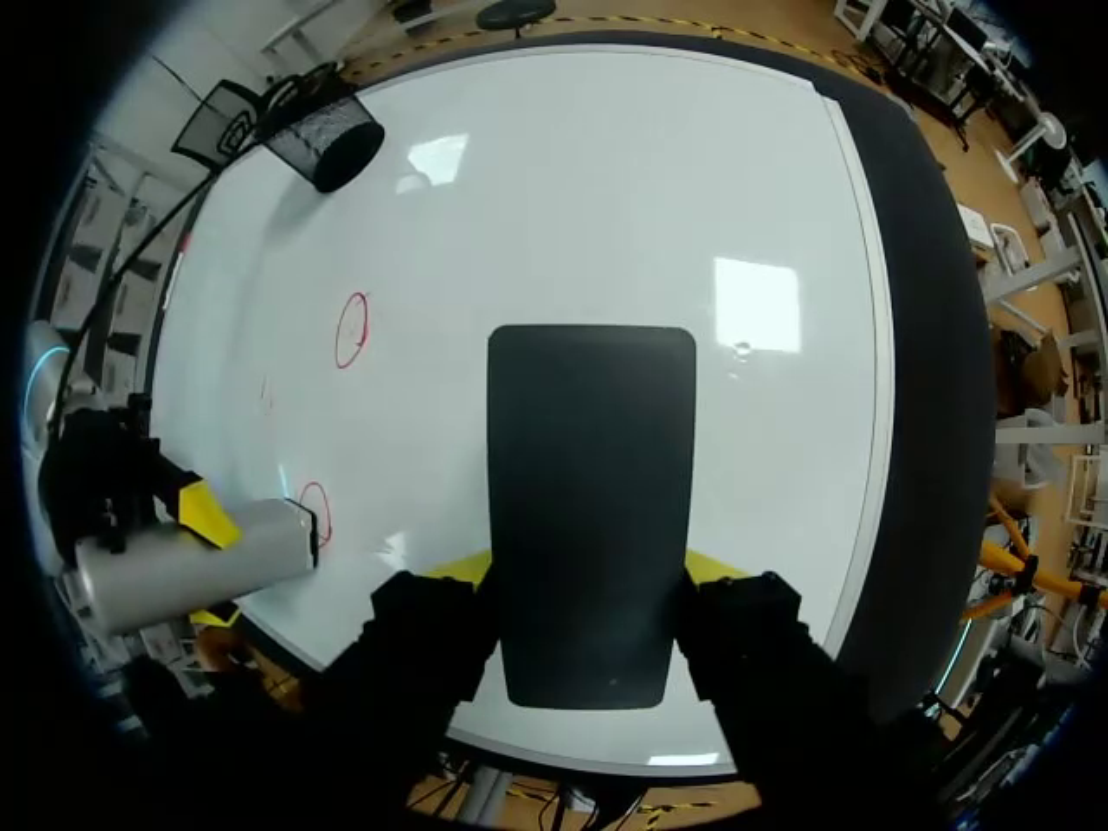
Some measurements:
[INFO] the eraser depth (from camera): 8.4 centimeters
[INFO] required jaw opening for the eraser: 4.9 centimeters
